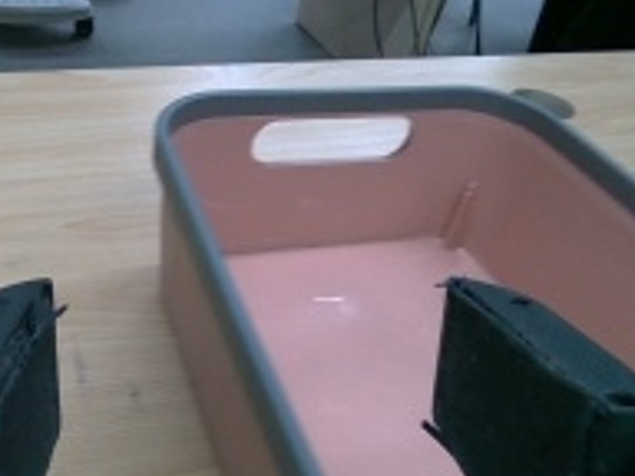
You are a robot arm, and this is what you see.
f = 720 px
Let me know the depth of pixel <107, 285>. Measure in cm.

33.3 centimetres

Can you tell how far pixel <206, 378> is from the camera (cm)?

25.6 centimetres

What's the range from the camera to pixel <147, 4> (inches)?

83.6 inches

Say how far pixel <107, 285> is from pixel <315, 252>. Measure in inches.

4.4 inches

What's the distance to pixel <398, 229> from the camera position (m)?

0.403 metres

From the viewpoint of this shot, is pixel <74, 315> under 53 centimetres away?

yes

